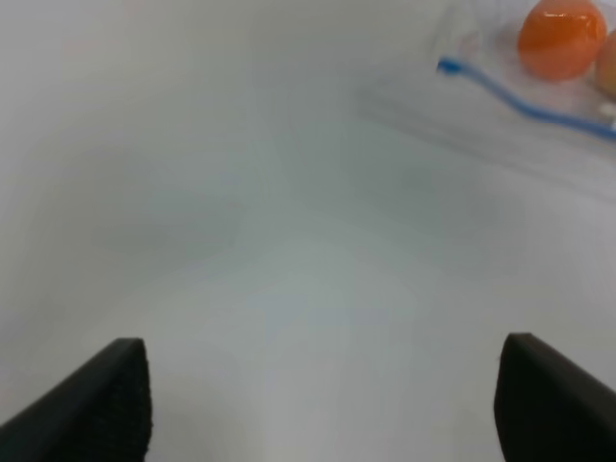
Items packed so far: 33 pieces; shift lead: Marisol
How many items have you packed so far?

33 pieces

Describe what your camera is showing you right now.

A plain pale grey surface fills most of the view, with a clear plastic bag with a blue strip and round orange objects at the top right, and two dark gripper tips at the bottom corners.

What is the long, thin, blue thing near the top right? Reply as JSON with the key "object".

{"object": "blue zipper strip"}

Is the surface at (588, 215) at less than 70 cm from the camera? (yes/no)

Yes.

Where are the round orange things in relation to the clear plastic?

They are in or just behind the clear plastic, near its blue strip.

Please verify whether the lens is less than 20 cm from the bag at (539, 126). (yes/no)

No.

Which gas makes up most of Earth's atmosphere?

Nitrogen

